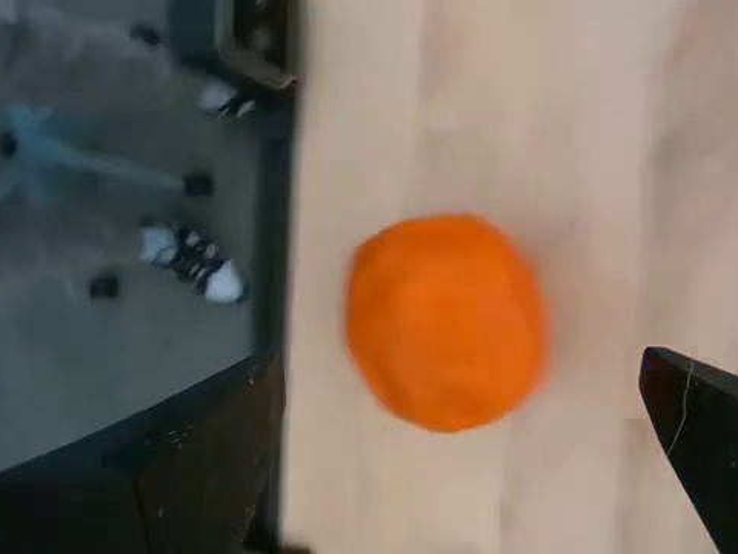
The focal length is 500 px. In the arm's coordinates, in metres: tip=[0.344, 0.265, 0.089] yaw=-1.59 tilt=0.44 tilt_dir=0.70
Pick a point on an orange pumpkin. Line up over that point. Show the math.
Orange pumpkin: pixel (446, 322)
Where the gripper would land: (499, 341)
Offset right in the picture ~ -0.015 m
Offset up in the picture ~ 0.006 m
Picture right, in the arm's axes = (cos(yaw), sin(yaw)) = (cos(-1.59), sin(-1.59)) = (-0.019, -1.000)
Picture up, in the arm's axes = (-sin(yaw), cos(yaw)) = (1.000, -0.019)
Move = offset right * picture right + offset up * picture up = -0.015 * (-0.019, -1.000) + 0.006 * (1.000, -0.019) = (0.006, 0.015) m
Goal = tip + move = (0.344, 0.265) + (0.006, 0.015) = (0.350, 0.280) m
Length of the move = sqrt(0.006**2 + 0.015**2) = 0.016 m
Lined up before moving (within 0.02 m)? 0.016 < 0.02, so yes
